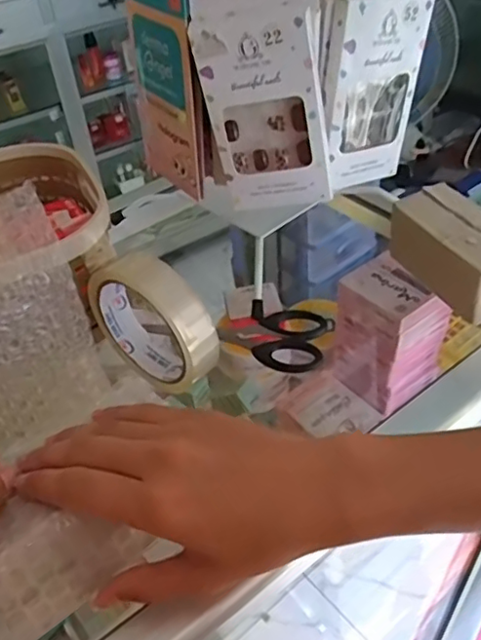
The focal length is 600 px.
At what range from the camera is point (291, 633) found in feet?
4.016

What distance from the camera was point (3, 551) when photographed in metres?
0.264

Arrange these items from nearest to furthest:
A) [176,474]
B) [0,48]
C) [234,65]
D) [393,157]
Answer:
[176,474]
[234,65]
[393,157]
[0,48]

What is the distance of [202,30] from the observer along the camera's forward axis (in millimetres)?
344

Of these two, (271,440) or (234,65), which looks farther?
(234,65)

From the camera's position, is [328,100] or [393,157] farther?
[393,157]

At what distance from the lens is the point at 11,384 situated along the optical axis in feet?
1.201

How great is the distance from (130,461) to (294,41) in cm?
24.5

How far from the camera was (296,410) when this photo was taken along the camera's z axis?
0.612m

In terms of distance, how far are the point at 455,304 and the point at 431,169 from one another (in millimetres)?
654

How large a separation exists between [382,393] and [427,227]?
0.665 feet

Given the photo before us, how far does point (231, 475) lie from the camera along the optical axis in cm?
26.5

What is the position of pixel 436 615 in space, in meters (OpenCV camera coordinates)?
(0.285, 0.430, 0.864)

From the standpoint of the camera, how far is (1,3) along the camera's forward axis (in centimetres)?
150.1

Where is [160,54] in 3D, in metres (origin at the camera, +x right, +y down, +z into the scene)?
(-0.050, -0.168, 0.380)

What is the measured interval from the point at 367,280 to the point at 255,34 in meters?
0.275

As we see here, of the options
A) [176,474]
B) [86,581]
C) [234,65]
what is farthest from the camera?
[234,65]

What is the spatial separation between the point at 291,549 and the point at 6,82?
1739 millimetres

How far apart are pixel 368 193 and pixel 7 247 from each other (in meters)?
0.323

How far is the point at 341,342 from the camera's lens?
603 millimetres

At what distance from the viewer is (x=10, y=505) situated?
0.925ft

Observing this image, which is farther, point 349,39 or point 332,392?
point 332,392

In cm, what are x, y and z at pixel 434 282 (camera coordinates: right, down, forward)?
(14.6, -2.9, 45.3)
